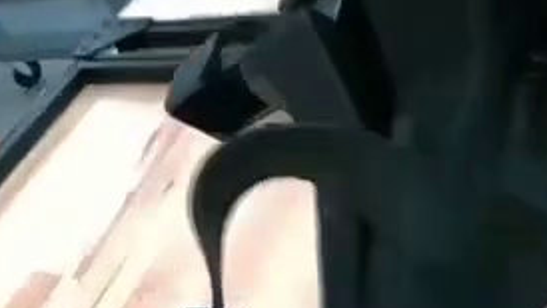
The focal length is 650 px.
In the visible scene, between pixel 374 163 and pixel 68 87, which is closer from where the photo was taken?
pixel 374 163

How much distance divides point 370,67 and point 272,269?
26.1 centimetres

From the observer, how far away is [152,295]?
1.245ft

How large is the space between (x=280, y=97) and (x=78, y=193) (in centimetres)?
37.5

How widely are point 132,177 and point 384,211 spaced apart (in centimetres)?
38.6

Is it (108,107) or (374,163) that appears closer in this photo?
(374,163)

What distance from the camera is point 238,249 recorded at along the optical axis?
0.393 metres

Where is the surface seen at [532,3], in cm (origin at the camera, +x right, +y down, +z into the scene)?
(3.5, -2.0, 9.9)

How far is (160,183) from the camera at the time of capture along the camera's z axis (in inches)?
18.20

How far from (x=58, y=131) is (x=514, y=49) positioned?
1.655 feet

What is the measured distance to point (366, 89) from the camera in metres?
0.125

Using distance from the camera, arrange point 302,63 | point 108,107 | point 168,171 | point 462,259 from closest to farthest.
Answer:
point 462,259 → point 302,63 → point 168,171 → point 108,107

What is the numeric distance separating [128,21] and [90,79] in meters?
0.079

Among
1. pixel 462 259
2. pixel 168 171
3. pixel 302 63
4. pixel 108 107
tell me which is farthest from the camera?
pixel 108 107

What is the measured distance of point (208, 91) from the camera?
17.8cm

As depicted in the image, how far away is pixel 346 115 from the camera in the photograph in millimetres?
123

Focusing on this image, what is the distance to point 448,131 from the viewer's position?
10.3cm

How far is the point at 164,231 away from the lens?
42.0cm

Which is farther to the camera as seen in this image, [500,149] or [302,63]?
[302,63]

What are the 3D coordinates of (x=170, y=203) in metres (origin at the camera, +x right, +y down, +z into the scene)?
(-0.071, 0.034, 0.442)

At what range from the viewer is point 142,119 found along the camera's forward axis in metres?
0.534

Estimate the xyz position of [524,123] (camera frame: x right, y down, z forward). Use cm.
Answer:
(3.8, -0.4, 10.9)

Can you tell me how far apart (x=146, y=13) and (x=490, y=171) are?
587 millimetres
